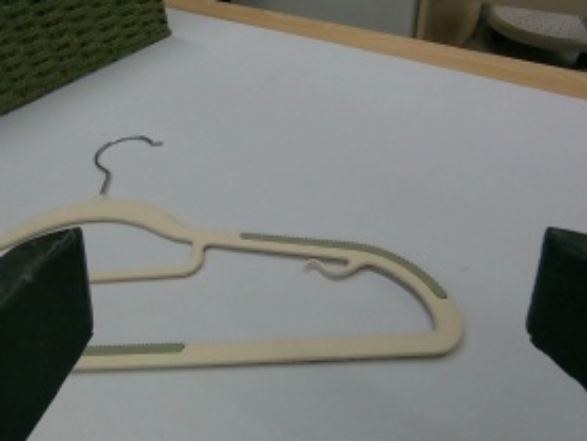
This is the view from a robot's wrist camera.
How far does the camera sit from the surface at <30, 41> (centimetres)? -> 40
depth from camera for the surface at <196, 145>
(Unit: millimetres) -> 354
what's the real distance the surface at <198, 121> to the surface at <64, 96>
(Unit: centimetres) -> 15
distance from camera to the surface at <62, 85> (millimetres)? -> 440
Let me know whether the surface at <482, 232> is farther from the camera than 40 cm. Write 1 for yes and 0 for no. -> 0
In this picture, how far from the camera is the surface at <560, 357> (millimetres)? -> 91
